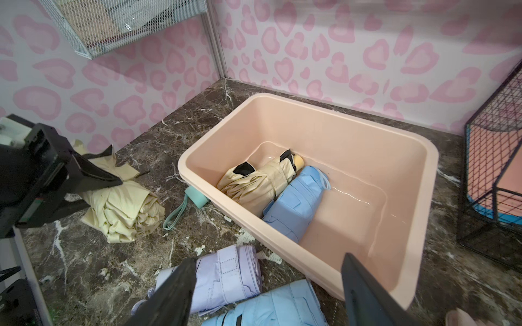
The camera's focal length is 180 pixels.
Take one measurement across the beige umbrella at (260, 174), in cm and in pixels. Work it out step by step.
Actual size ≈ 8.6 cm
Edge pixels: (246, 162), (282, 191)
Size in the image = √((282 − 246)² + (191 − 162)²) = 46 px
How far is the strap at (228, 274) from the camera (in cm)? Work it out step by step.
Actual size ≈ 3.0 cm
Edge pixels: (219, 276), (240, 272)
Size in the image = √((240 − 219)² + (276 − 272)²) = 21 px
Distance = focal length × actual size / size in the image = 180 × 3.0 / 21 = 25.7 cm
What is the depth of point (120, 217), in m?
0.241
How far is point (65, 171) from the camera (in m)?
0.189
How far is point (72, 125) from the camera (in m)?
0.476
